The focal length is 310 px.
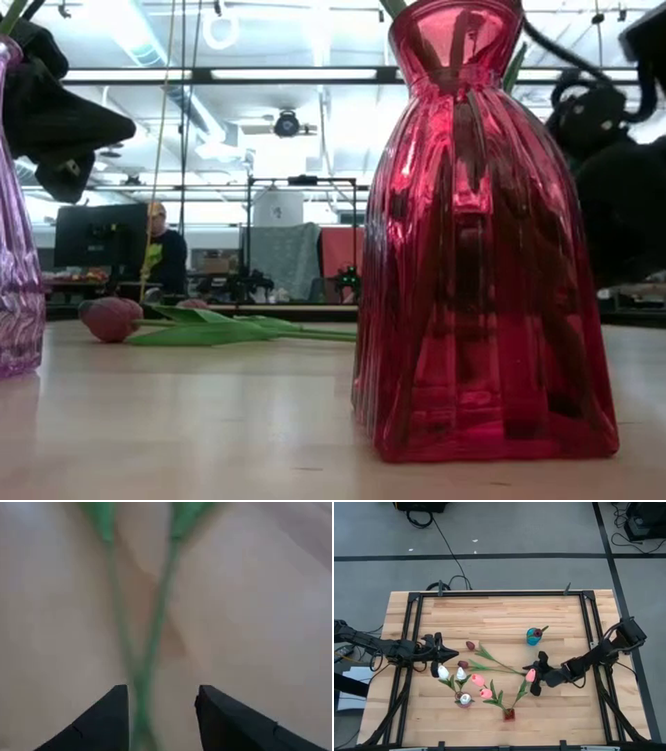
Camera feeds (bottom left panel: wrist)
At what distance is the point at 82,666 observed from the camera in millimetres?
155

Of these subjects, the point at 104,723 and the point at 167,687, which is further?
the point at 167,687

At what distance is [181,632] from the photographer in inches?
6.79

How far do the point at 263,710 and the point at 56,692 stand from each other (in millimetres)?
95

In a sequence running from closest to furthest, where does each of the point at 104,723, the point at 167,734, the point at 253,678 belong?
the point at 104,723, the point at 167,734, the point at 253,678

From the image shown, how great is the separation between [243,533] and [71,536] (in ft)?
0.423

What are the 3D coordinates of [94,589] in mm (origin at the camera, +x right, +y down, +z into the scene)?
(-45, -23, 196)

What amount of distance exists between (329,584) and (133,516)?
15.3 centimetres

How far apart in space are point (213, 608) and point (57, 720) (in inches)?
4.13

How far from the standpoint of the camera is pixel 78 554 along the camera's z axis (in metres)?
0.223

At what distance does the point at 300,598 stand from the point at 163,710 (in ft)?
0.359

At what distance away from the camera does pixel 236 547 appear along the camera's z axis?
0.753ft

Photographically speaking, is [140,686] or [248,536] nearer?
[140,686]

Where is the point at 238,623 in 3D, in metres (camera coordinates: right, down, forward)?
(0.039, -0.001, 0.178)

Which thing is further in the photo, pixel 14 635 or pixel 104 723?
pixel 14 635

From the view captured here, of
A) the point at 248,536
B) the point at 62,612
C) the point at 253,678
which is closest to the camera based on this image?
the point at 253,678

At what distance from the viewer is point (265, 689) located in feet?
0.487

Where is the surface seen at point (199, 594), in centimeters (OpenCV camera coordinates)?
(2.0, -1.9, 19.4)

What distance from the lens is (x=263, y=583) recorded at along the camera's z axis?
0.202 m

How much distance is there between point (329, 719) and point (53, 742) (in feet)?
0.398

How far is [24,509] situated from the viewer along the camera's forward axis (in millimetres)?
270

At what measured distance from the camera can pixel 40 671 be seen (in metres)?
0.152

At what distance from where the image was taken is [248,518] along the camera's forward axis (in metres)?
0.257
